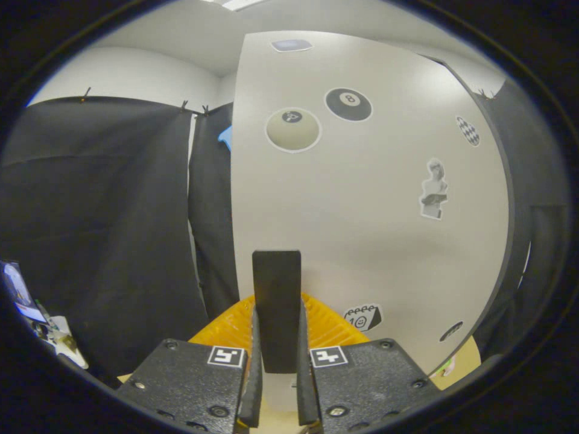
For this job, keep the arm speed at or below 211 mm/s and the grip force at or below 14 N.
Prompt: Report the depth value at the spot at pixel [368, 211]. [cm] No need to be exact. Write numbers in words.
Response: Seventeen centimetres.

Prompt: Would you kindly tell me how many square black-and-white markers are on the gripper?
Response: There are two square markers on the gripper.

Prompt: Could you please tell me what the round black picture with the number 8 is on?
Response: On the large white panel

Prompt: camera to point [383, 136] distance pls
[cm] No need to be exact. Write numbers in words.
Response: Seventeen centimetres.

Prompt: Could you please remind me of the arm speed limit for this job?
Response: The arm speed limit is 211 mm/s.

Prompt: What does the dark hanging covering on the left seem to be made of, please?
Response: Black fabric

